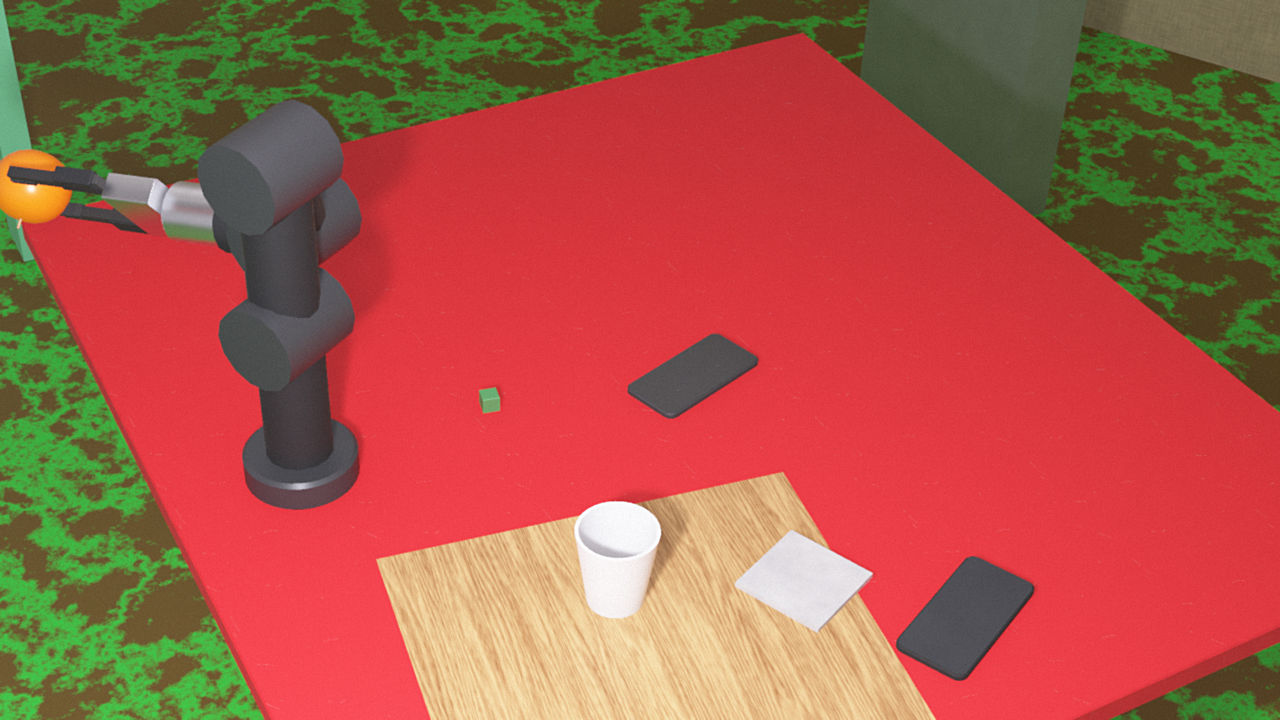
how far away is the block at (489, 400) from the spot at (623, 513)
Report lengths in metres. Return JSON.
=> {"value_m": 0.28}
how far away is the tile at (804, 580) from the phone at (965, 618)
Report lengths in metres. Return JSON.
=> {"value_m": 0.16}
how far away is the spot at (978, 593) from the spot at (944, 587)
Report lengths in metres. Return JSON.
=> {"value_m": 0.03}
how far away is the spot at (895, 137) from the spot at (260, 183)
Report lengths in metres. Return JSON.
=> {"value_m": 1.09}
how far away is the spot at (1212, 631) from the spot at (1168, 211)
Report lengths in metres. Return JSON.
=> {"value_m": 1.87}
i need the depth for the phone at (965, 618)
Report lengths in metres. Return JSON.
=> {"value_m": 1.74}
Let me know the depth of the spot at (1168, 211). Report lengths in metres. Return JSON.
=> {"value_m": 3.48}
